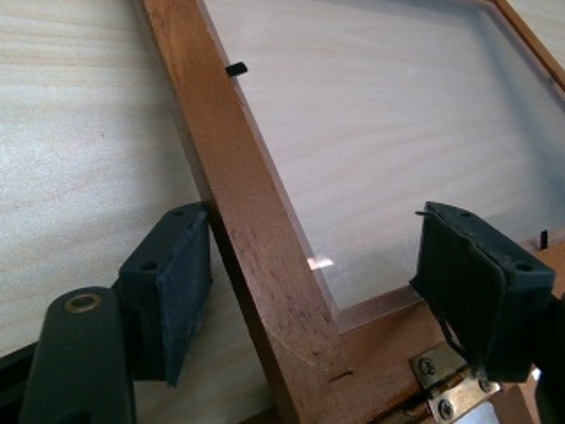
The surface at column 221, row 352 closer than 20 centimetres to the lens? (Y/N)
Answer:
Y
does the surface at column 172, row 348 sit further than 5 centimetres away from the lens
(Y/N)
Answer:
Y
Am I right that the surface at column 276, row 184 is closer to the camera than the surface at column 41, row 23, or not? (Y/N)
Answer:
Y
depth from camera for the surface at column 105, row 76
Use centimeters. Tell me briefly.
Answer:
That's 12.8 centimetres.
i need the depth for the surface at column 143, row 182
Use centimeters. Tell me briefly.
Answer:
It's about 12.2 centimetres away.
